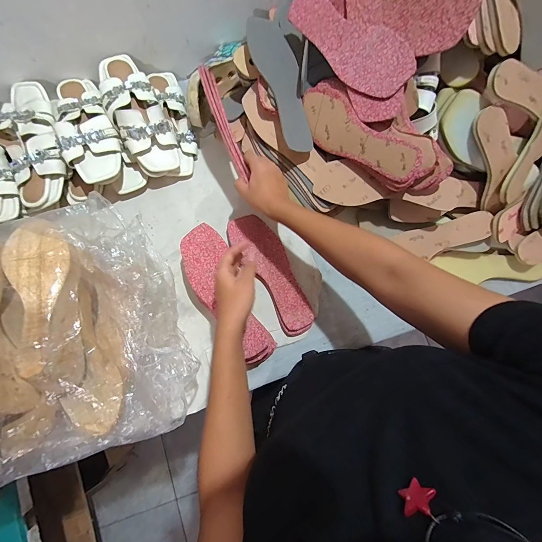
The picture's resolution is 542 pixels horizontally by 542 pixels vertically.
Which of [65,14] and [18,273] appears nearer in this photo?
[18,273]

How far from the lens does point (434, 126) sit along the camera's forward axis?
0.494 m

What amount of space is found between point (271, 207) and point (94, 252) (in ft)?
0.859

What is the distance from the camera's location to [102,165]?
0.551m

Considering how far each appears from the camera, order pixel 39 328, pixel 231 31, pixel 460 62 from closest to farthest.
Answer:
pixel 39 328
pixel 460 62
pixel 231 31

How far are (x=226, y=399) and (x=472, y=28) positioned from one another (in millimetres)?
617

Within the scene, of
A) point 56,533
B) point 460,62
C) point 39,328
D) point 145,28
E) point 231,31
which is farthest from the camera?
point 56,533

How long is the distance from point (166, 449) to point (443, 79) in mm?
1462

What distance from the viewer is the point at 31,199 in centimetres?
54.9

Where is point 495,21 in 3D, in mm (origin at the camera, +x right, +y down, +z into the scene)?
(317, -352, 415)

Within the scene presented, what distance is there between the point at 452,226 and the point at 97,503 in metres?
1.532

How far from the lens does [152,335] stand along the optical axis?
1.408ft

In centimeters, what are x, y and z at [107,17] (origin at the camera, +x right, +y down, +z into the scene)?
(-28.9, -44.7, 52.0)

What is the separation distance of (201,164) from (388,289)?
47.2cm

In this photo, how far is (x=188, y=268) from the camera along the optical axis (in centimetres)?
52.1

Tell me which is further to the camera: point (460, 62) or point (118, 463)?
point (118, 463)

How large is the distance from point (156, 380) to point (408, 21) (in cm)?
62.8

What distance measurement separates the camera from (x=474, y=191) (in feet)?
1.858

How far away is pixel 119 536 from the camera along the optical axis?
3.829 feet

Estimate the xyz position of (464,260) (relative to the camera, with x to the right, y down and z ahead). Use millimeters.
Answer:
(389, -21, 593)

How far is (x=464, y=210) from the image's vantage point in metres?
0.575

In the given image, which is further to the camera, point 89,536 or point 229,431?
point 89,536

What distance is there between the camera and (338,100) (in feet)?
1.660
